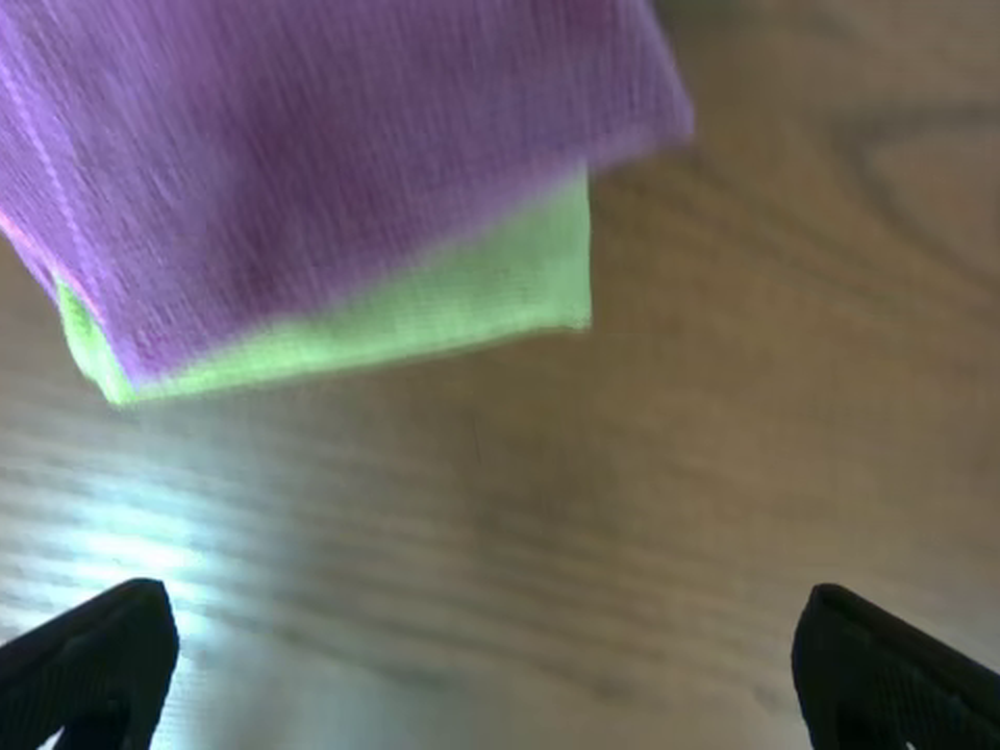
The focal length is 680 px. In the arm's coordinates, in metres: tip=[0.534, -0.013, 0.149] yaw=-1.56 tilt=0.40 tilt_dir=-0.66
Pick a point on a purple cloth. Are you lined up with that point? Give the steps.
Purple cloth: at (219, 155)
Where the gripper would land: (365, 407)
Gap right in the picture ≈ -0.038 m
Gap up in the picture ≈ 0.072 m
Picture right, in the arm's axes = (cos(yaw), sin(yaw)) = (cos(-1.56), sin(-1.56)) = (0.011, -1.000)
Picture up, in the arm's axes = (-sin(yaw), cos(yaw)) = (1.000, 0.011)
Move = gap right × picture right + gap up × picture up = -0.038 × (0.011, -1.000) + 0.072 × (1.000, 0.011) = (0.072, 0.039) m
New position = tip + move = (0.534, -0.013) + (0.072, 0.039) = (0.606, 0.026) m
Length of the move = √(0.072² + 0.039²) = 0.082 m
Lined up (within 0.02 m)? 0.082 ≥ 0.02, so no
